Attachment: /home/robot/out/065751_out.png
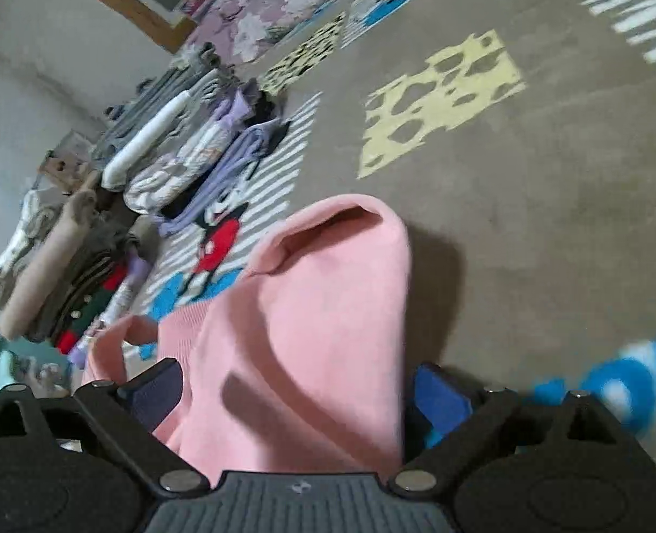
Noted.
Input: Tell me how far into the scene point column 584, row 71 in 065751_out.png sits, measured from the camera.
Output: 180 mm
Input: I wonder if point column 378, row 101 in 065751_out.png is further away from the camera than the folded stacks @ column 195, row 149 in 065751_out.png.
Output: no
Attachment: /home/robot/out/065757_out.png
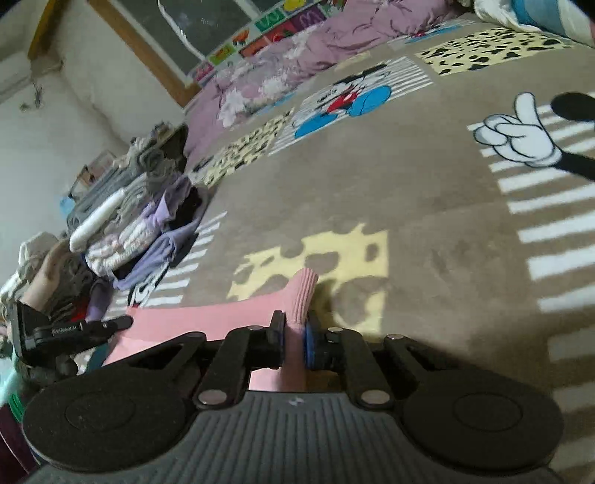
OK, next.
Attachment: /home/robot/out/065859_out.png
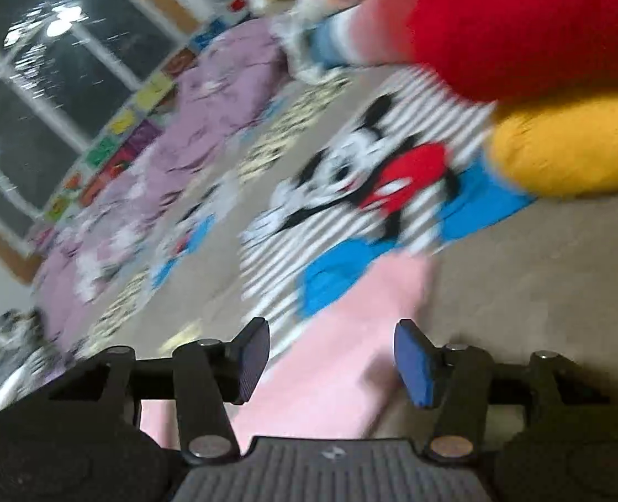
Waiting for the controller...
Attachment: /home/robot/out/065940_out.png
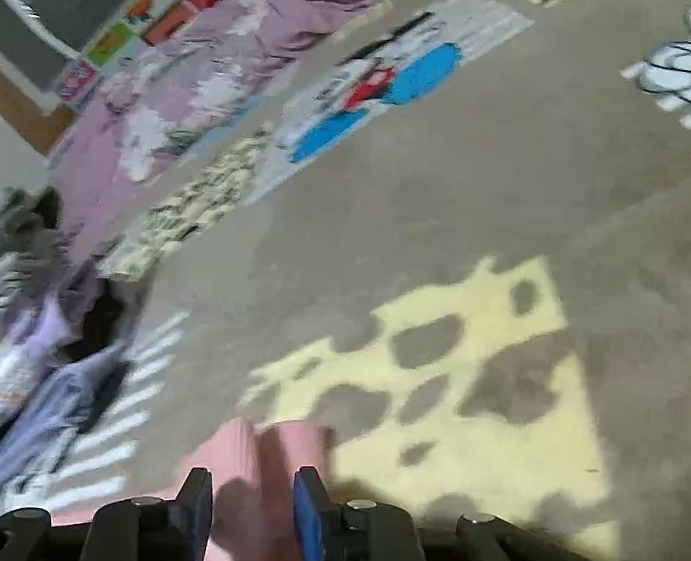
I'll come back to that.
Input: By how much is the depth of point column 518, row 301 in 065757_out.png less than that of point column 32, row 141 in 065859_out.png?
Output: 1436 mm
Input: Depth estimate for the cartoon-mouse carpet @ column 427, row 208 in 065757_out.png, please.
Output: 165 mm
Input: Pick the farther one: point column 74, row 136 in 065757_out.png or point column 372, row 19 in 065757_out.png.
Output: point column 74, row 136 in 065757_out.png
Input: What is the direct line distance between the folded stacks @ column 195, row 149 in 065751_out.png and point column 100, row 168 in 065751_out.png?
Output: 180 mm
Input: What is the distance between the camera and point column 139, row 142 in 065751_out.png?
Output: 505 mm
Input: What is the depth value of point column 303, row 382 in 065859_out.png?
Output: 205 mm
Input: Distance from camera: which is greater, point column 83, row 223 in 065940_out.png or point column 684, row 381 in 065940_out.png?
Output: point column 83, row 223 in 065940_out.png
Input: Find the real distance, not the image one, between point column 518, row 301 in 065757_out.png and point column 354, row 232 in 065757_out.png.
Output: 121 mm
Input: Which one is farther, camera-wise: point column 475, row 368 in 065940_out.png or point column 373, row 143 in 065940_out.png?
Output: point column 373, row 143 in 065940_out.png
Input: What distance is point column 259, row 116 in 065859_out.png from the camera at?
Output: 1198 mm
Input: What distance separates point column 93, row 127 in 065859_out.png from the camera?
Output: 1575 mm
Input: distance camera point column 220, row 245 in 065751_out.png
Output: 413 mm
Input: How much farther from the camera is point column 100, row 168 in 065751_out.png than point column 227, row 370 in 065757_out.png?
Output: 484 mm
